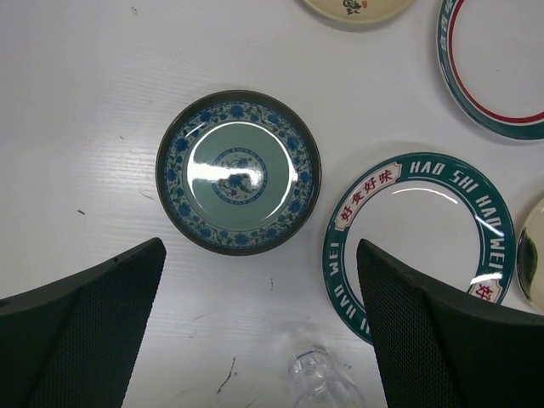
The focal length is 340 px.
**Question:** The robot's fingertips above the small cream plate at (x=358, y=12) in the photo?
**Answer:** No.

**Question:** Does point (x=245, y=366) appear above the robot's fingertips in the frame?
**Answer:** No.

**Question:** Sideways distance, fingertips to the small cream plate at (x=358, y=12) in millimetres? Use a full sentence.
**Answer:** The lateral shift required before the jaws line up with the small cream plate at (x=358, y=12) is 86 mm to the right.

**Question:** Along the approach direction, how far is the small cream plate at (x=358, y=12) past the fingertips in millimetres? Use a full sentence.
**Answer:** The fingertips would draw level with the small cream plate at (x=358, y=12) after a forward move of 261 mm.

